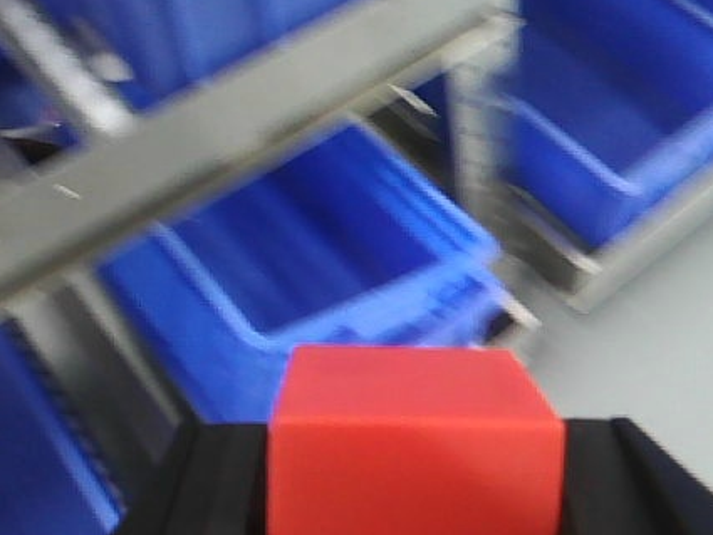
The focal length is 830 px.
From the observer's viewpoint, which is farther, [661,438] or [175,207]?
[661,438]

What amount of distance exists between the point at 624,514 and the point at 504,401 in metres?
0.019

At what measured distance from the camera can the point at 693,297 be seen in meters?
1.182

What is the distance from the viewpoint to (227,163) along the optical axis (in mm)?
654

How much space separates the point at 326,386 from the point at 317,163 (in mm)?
969

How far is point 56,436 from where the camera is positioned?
1024 mm

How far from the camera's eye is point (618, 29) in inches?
46.33

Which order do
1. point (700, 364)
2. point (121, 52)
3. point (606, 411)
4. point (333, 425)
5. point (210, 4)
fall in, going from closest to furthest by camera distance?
1. point (333, 425)
2. point (210, 4)
3. point (121, 52)
4. point (700, 364)
5. point (606, 411)

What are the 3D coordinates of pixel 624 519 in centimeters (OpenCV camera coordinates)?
(3.0, 2.8, 9.2)

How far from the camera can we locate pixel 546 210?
49.73 inches

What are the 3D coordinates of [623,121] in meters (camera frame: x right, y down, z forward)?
(0.380, -0.208, 1.160)

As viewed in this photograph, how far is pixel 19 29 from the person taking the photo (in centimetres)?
67.1

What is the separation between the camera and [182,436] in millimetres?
112

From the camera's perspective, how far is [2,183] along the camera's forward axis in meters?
0.573

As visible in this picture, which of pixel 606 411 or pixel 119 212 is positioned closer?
pixel 119 212

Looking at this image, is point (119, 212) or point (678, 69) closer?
point (119, 212)

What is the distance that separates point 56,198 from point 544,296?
0.986 m

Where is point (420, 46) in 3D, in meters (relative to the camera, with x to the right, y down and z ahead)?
(0.055, -0.191, 0.709)

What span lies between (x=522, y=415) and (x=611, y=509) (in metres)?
0.014

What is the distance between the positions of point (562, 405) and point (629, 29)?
1.937 ft

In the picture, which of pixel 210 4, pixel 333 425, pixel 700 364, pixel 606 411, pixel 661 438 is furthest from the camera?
pixel 606 411

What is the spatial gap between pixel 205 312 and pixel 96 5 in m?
0.321

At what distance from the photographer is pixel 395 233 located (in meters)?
1.021
